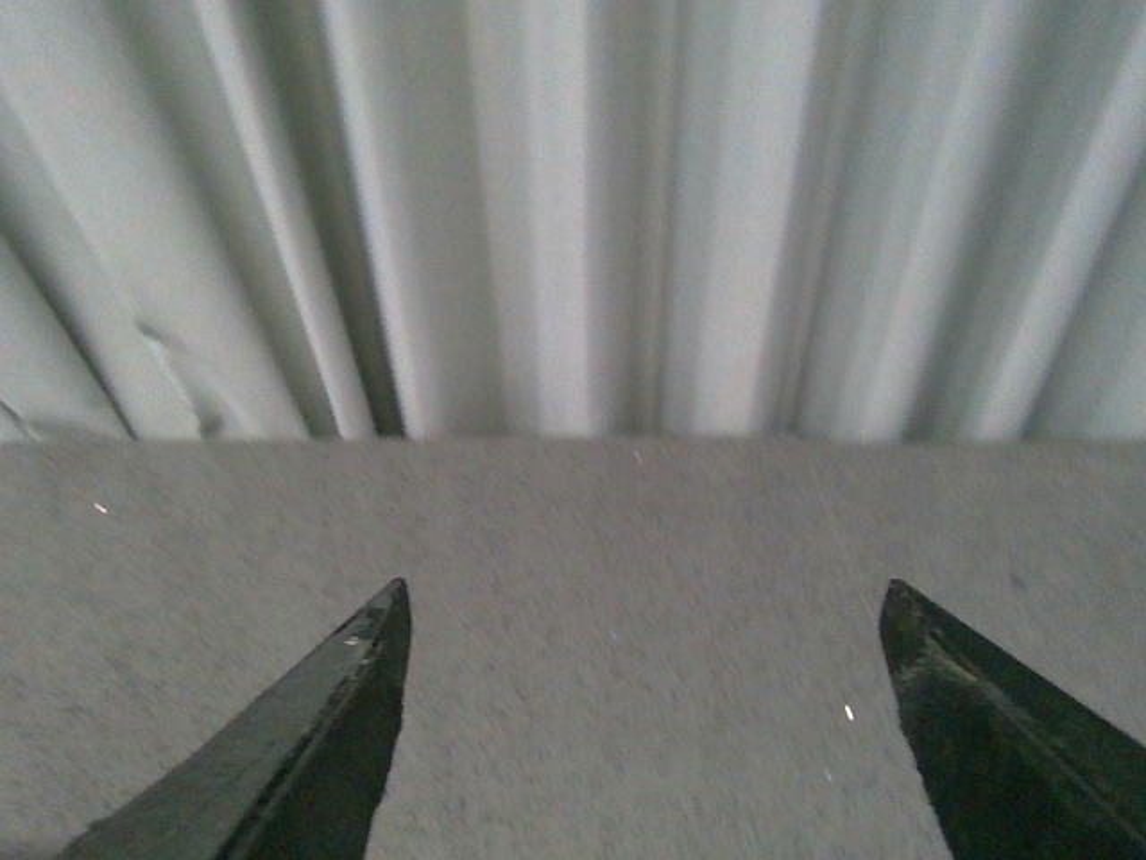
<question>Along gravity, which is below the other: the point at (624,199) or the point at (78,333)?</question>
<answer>point at (78,333)</answer>
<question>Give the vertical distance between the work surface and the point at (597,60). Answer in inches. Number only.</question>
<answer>10.9</answer>
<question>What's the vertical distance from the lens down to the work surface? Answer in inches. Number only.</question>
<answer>13.9</answer>
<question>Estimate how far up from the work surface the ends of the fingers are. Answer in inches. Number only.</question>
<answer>10.8</answer>
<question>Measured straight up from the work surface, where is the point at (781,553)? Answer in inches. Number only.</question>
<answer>0.0</answer>
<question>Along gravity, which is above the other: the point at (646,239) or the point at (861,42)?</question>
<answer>point at (861,42)</answer>
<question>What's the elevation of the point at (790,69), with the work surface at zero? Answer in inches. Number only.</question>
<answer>10.7</answer>
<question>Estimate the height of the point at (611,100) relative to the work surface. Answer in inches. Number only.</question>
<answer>9.9</answer>
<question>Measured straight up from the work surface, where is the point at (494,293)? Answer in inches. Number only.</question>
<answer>4.0</answer>
